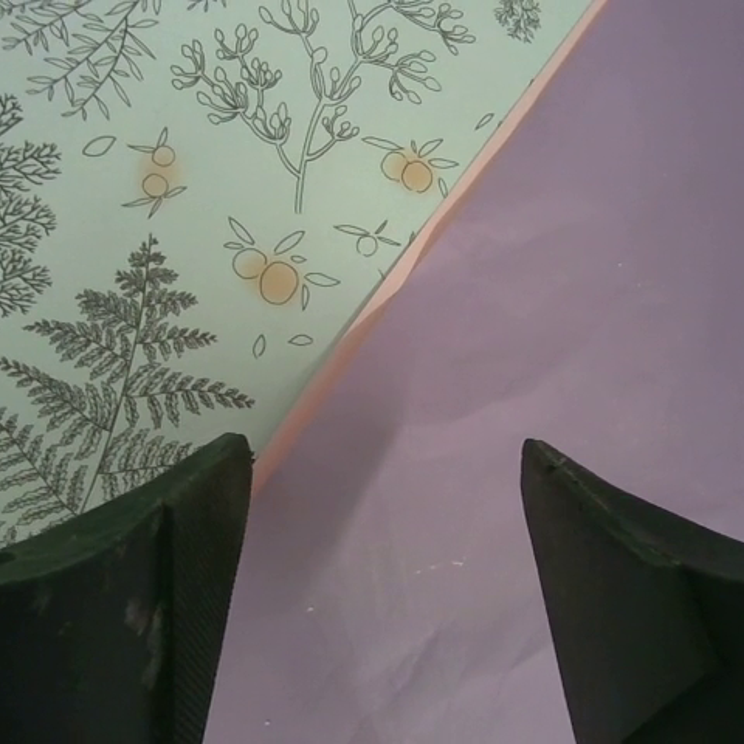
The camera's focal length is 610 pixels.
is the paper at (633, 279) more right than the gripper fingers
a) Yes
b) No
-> a
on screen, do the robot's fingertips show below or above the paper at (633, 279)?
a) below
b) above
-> a
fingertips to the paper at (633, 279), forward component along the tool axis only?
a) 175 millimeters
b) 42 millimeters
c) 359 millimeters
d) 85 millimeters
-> d
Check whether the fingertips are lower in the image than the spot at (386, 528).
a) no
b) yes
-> a
